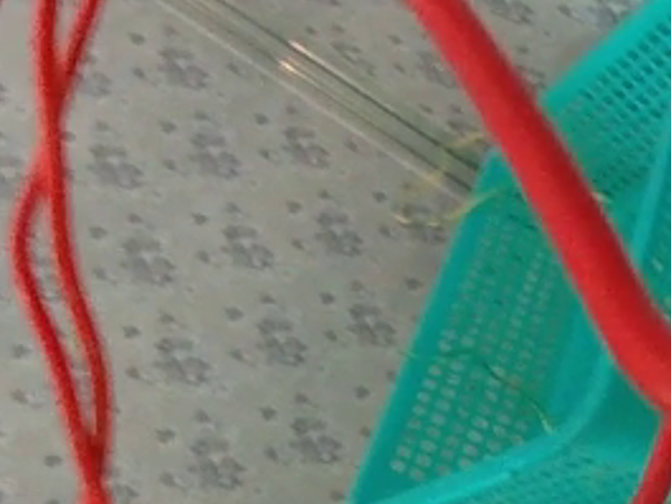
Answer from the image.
Pixel column 646, row 168 appears at a camera distance of 28 inches.
The depth at pixel column 563, row 320 is 28 inches.
The direct distance between pixel column 586, row 373 and pixel column 555, row 6 works out to 11 inches.
From the lens, pixel column 522, row 36 is about 31 inches away.
The z-distance from the camera to pixel column 555, row 6 is 29 inches.
